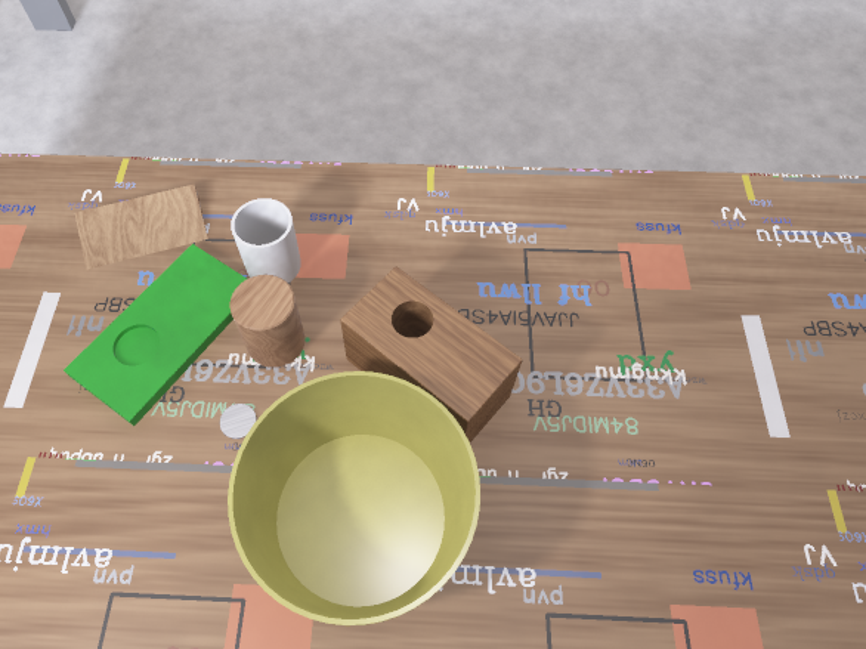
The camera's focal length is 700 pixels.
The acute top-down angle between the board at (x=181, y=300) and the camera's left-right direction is 57 deg.
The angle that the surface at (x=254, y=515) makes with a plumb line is 13 deg.
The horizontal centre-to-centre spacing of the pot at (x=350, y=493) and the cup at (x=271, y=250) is 21 cm.
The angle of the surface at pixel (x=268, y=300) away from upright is 90 deg.
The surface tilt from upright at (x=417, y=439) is 15 deg.
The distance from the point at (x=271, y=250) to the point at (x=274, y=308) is 6 cm.
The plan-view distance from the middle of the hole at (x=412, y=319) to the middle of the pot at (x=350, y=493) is 12 cm.
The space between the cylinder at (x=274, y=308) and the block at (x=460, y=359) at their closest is 3 cm.
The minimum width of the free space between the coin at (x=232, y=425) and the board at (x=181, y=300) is 5 cm.
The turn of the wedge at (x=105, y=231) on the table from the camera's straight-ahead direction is 67 deg.
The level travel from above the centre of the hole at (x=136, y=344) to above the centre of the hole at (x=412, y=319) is 20 cm.
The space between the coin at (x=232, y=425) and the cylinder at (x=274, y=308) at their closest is 3 cm.
